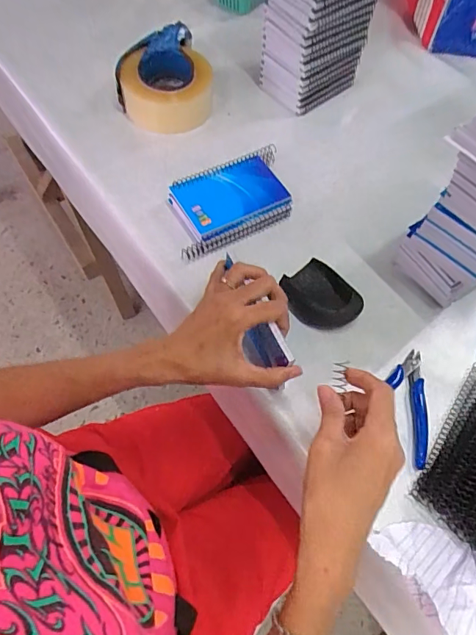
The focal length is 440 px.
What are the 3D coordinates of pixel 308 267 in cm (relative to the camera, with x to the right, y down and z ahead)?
(8.1, -5.7, 50.1)

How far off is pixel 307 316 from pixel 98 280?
37.79 inches

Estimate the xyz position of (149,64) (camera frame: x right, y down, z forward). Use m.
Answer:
(-0.120, -0.344, 0.599)

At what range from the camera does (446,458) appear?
0.421m

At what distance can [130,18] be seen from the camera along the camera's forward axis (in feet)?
2.293

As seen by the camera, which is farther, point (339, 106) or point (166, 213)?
point (339, 106)

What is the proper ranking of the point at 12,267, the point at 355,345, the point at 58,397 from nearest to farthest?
1. the point at 58,397
2. the point at 355,345
3. the point at 12,267

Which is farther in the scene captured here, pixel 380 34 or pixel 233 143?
pixel 380 34

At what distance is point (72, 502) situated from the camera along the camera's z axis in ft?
1.016

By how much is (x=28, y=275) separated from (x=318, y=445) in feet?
3.975

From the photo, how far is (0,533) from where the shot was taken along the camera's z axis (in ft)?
0.776

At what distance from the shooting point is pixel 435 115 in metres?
0.644

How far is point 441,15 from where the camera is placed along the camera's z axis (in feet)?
2.146

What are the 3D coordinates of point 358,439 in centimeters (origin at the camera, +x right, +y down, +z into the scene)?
(8.8, 8.9, 31.8)

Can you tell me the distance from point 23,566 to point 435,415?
38.5cm

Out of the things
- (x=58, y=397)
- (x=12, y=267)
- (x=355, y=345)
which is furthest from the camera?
(x=12, y=267)

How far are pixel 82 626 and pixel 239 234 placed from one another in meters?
0.400

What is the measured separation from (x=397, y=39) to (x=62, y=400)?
727mm

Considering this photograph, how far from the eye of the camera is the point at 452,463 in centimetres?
41.5

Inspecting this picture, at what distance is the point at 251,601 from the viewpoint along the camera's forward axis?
0.510 m

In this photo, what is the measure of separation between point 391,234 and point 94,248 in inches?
32.52

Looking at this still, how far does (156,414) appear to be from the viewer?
63.2cm

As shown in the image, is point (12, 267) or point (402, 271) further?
point (12, 267)
